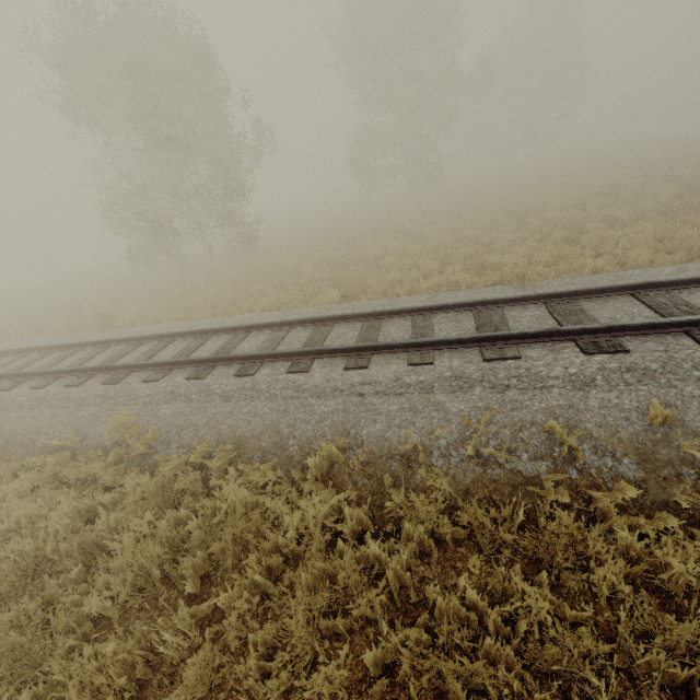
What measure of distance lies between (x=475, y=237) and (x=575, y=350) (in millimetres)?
9989

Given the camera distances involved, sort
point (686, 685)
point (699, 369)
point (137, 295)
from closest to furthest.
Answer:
point (686, 685), point (699, 369), point (137, 295)

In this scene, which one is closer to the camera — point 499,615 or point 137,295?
point 499,615

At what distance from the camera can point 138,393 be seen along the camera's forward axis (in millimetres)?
6891

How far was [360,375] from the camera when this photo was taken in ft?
19.0

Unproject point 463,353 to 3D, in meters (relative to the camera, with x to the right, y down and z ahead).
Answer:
(1.85, 0.06, 5.73)

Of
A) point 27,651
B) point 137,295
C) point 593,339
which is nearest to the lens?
point 27,651

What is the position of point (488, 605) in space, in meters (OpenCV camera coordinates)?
(1.26, 2.32, 3.19)

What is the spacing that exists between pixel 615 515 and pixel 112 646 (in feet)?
15.4

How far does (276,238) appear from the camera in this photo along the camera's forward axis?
24.7m

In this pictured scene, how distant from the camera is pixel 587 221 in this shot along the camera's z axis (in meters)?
11.8

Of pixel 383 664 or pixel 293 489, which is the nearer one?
pixel 383 664

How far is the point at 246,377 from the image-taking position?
648cm

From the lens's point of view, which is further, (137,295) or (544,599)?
(137,295)

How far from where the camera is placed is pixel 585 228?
12.0 metres

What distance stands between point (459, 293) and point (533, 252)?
3.51 m

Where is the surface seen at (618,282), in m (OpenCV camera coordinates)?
(5.36, -1.34, 6.98)

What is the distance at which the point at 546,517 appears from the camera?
3742mm

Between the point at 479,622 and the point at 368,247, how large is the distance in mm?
14724

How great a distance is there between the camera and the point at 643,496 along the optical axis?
3582mm

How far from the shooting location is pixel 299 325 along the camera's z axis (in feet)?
26.5

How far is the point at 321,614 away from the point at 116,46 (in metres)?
24.4

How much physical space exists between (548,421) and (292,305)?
7.71 metres
